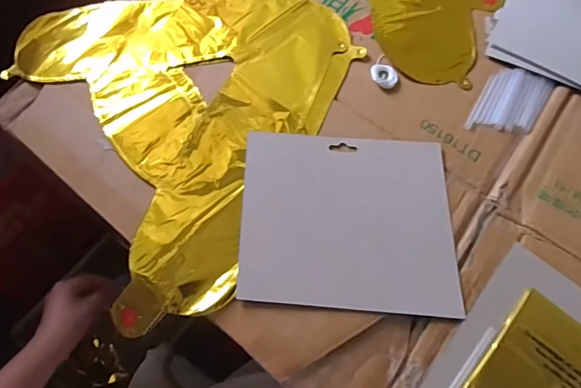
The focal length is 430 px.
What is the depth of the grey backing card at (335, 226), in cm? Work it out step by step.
Edge pixels: (239, 235), (453, 235)
Real span: about 19.9 cm
Span in pixels = 453 - 239 = 214 px
Distance = focal length * real span / span in pixels = 430 * 19.9 / 214 = 40.0 cm
